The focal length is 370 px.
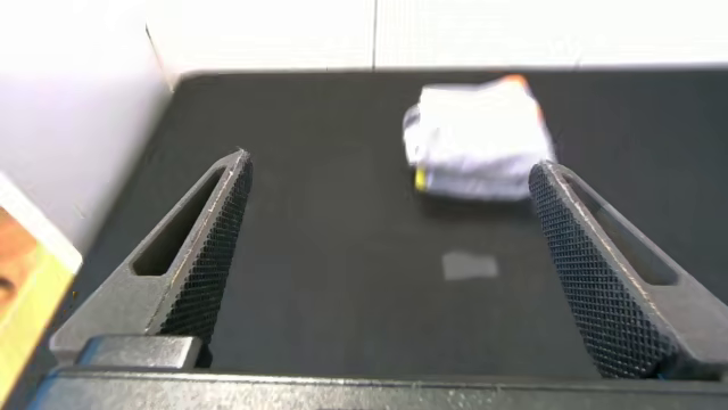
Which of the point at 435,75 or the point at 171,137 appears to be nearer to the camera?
the point at 171,137

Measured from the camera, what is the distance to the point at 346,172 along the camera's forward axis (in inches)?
20.94

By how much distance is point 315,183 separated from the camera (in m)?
0.512

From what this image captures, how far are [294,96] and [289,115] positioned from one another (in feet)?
0.222

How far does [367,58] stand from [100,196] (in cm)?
50.6

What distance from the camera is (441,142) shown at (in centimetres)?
47.1

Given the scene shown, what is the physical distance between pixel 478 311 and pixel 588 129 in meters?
0.429

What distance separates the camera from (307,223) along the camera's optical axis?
1.506 ft

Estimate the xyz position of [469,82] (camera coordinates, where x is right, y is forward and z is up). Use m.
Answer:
(0.213, 0.697, 0.230)

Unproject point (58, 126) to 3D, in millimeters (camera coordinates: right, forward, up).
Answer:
(-358, 436, 92)

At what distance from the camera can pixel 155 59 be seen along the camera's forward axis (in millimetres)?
682

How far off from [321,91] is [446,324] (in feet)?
1.621

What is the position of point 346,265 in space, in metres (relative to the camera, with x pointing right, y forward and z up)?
(-0.012, 0.416, -0.070)

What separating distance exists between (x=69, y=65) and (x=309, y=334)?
45.1cm

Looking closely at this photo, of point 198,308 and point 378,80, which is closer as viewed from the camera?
point 198,308

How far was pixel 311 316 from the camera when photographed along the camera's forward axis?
14.64 inches

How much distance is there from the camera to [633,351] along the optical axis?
7.5 cm

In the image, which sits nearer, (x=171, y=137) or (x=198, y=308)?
(x=198, y=308)

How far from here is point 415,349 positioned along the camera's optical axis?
349 millimetres

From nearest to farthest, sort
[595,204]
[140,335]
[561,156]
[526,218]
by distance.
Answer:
[140,335] < [595,204] < [526,218] < [561,156]

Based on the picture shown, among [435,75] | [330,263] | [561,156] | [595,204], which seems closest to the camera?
[595,204]

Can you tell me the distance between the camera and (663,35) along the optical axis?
0.674m

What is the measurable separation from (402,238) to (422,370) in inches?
6.16
